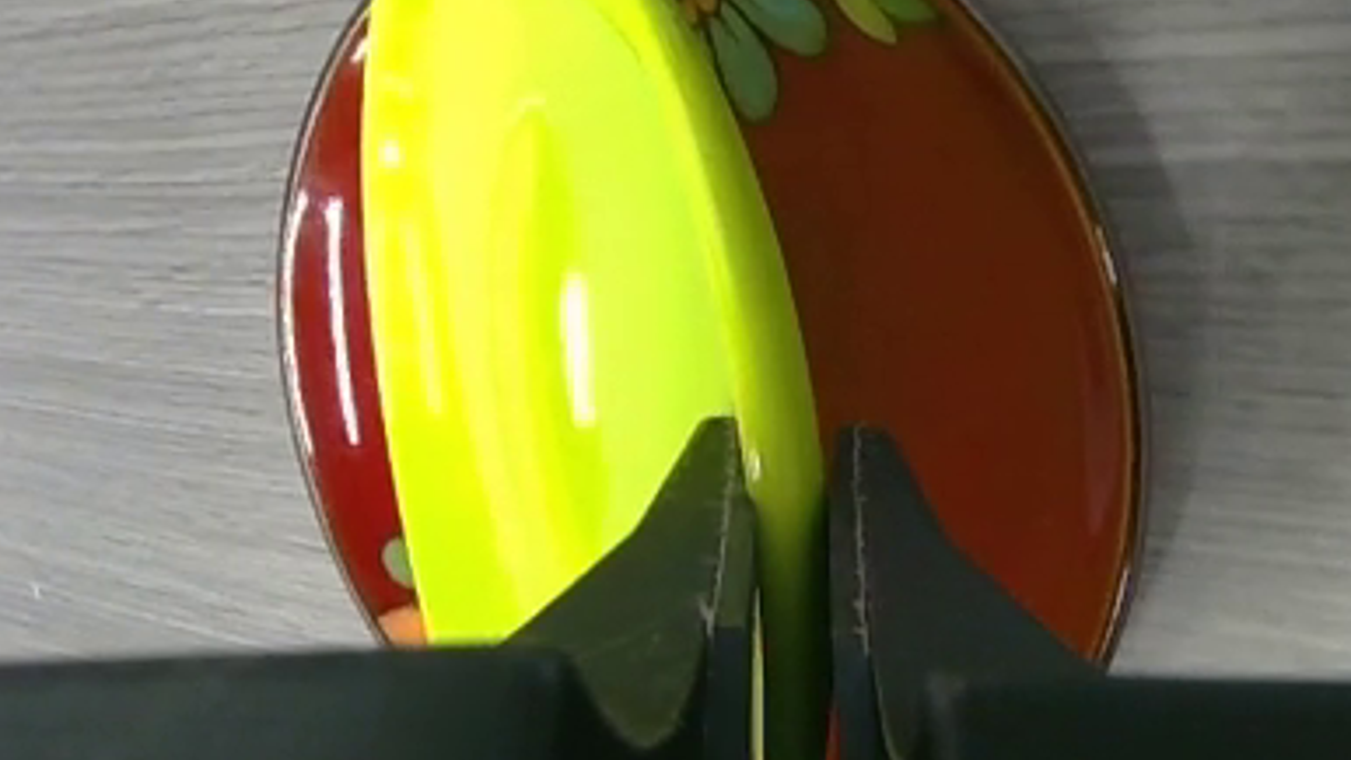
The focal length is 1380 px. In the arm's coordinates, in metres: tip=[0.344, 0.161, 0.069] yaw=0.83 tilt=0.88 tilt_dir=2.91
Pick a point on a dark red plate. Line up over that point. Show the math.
Dark red plate: pixel (985, 295)
Where the gripper would land: (834, 446)
Offset right in the image ≈ 0.013 m
Offset up in the image ≈ 0.016 m
Image right, in the arm's axes = (cos(yaw), sin(yaw)) = (cos(0.83), sin(0.83)) = (0.675, 0.738)
Image up, in the arm's axes = (-sin(yaw), cos(yaw)) = (-0.738, 0.675)
Move = offset right × image right + offset up × image up = 0.013 × (0.675, 0.738) + 0.016 × (-0.738, 0.675) = (-0.003, 0.020) m
Goal = tip + move = (0.344, 0.161) + (-0.003, 0.020) = (0.341, 0.181) m
Length of the move = √((-0.003)² + 0.020²) = 0.02022 m
Already lined up (within 0.02 m)? 0.02022 ≥ 0.02, so no
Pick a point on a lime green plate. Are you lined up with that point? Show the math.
Lime green plate: pixel (547, 260)
Where the gripper would land: (834, 446)
Offset right in the image ≈ -0.057 m
Offset up in the image ≈ 0.015 m
Image right, in the arm's axes = (cos(yaw), sin(yaw)) = (cos(0.83), sin(0.83)) = (0.675, 0.738)
Image up, in the arm's axes = (-sin(yaw), cos(yaw)) = (-0.738, 0.675)
Move = offset right × image right + offset up × image up = -0.057 × (0.675, 0.738) + 0.015 × (-0.738, 0.675) = (-0.050, -0.032) m
Goal = tip + move = (0.344, 0.161) + (-0.050, -0.032) = (0.294, 0.129) m
Length of the move = √((-0.050)² + (-0.032)²) = 0.059 m
Lined up (within 0.02 m)? 0.059 ≥ 0.02, so no
